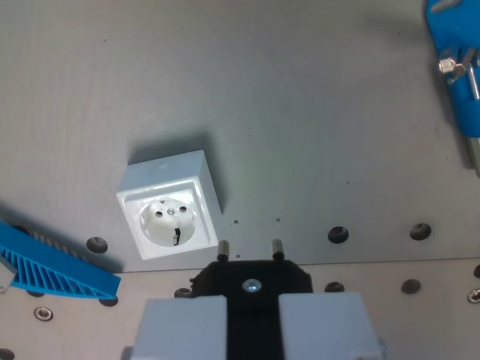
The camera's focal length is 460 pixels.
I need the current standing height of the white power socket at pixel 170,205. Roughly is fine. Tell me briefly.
It stands 51 millimetres high.
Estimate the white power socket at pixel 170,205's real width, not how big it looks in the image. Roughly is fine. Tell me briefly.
72 millimetres, roughly.
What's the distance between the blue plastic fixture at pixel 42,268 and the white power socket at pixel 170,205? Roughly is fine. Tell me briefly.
approx 127 millimetres
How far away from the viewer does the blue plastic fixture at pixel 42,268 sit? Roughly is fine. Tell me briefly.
Its depth is about 379 millimetres.
